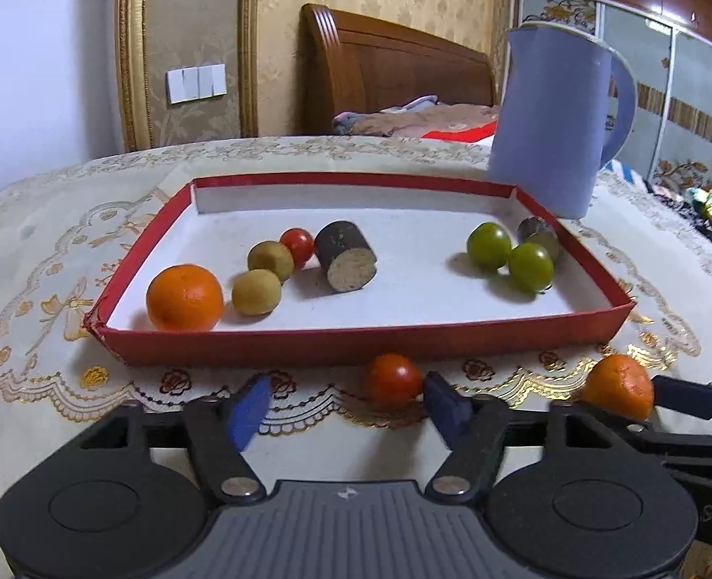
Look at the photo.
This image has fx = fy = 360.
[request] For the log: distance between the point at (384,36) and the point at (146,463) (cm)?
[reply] About 158.3cm.
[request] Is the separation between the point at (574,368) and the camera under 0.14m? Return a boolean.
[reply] False
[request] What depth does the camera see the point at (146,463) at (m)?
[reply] About 0.059m.
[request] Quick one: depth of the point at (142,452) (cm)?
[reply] About 6.4cm.
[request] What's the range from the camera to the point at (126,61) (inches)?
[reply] About 22.7in.
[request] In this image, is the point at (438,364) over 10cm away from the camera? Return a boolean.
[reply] True
